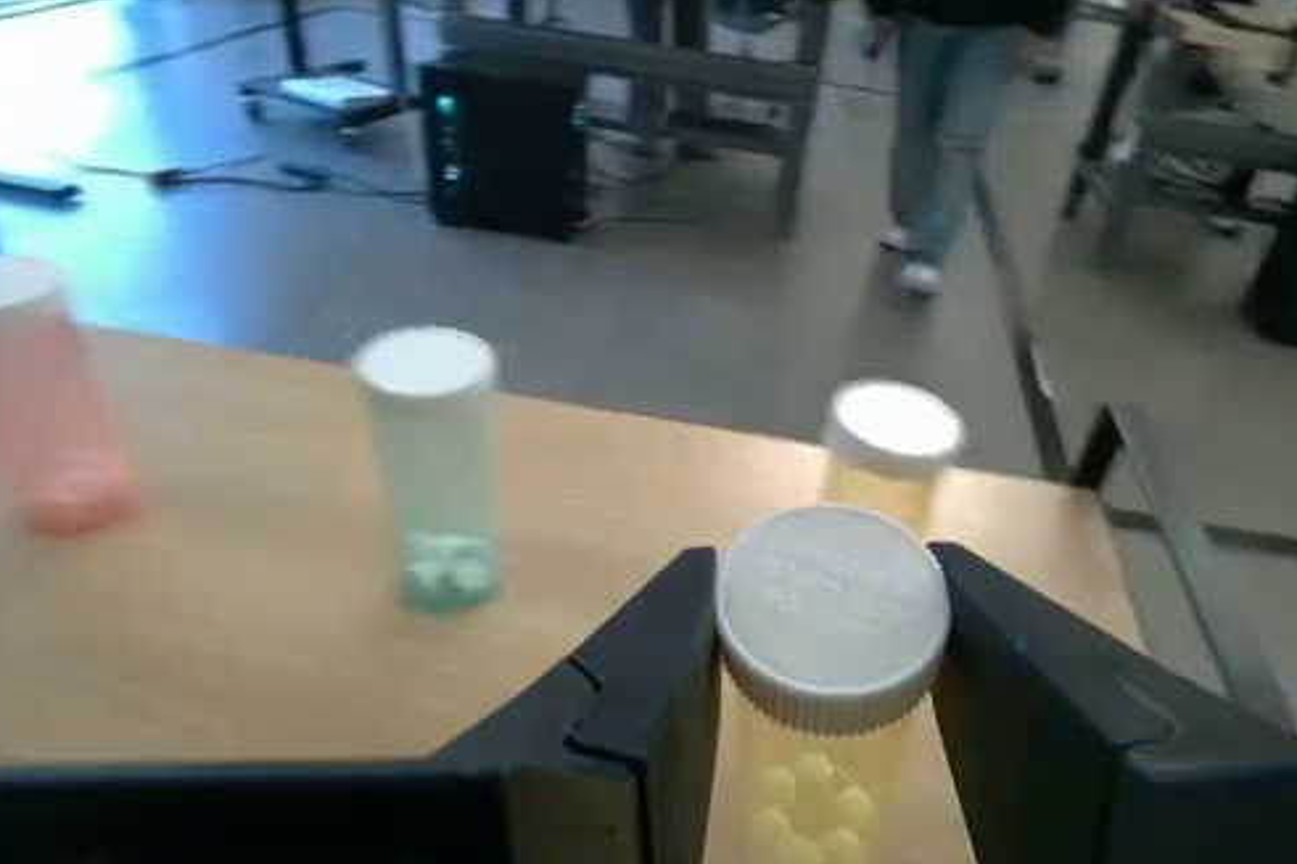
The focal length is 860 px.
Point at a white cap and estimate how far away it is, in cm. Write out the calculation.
Position in the image: (828, 590)
Endpoints: (833, 505), (833, 733)
Apparent size = 733 - 505 = 228 px
Physical size ≈ 2.6 cm
Depth = focal length · physical size / apparent size = 860 · 2.6 / 228 = 9.8 cm
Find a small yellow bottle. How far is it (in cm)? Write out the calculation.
Position in the image: (894, 437)
Endpoints: (825, 429), (945, 469)
Apparent size = √((945 - 825)² + (469 - 429)²) = 126 px
Physical size ≈ 2.5 cm
Depth = focal length · physical size / apparent size = 860 · 2.5 / 126 = 17.1 cm
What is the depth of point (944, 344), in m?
2.502
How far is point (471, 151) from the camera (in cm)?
262.7
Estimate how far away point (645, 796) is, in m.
0.061
